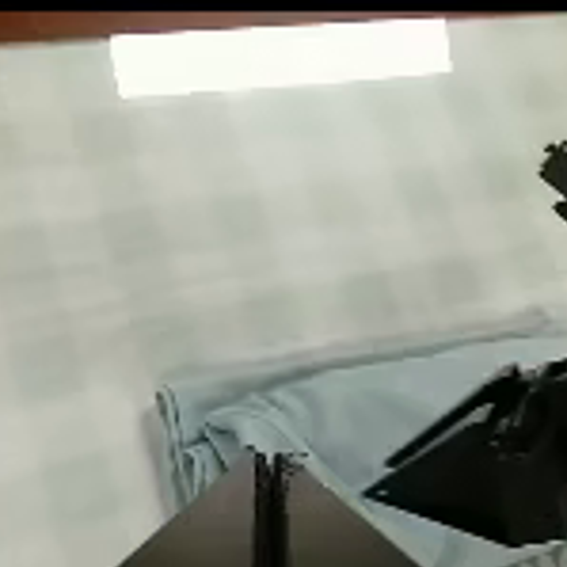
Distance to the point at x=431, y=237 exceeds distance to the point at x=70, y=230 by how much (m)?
0.105 m
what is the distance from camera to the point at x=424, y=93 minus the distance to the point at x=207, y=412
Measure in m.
0.179 m
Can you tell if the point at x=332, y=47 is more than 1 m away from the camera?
No
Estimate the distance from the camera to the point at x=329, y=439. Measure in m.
0.596 m
